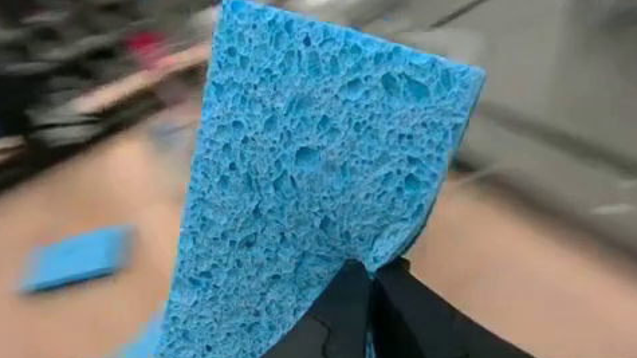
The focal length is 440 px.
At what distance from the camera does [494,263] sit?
0.38m

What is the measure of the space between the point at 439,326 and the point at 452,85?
5.6 cm

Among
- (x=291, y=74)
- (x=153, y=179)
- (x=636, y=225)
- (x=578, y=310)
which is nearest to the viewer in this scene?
(x=291, y=74)

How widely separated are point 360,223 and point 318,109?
30mm

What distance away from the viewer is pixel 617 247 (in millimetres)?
365

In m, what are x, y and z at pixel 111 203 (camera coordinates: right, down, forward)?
(-0.269, 0.032, 0.564)

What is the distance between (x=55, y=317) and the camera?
44.1 centimetres

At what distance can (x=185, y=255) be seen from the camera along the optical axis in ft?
0.42

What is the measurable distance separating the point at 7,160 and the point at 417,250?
623mm

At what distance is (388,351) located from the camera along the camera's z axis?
0.266 feet

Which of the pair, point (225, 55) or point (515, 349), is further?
point (225, 55)

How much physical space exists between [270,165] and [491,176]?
1.299ft

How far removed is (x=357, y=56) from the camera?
10.6 centimetres

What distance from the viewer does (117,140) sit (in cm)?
67.9

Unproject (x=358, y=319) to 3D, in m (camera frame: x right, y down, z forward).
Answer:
(0.007, 0.023, 0.070)

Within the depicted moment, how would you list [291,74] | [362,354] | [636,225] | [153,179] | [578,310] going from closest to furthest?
[362,354] < [291,74] < [578,310] < [636,225] < [153,179]

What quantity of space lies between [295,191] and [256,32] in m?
0.04

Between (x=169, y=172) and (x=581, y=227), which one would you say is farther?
(x=169, y=172)

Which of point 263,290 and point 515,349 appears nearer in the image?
point 515,349

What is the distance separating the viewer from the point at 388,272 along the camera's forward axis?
0.304ft

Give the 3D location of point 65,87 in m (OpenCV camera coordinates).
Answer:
(-0.373, -0.134, 0.644)

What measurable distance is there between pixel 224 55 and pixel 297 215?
4.6 centimetres

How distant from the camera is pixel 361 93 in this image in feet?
0.35
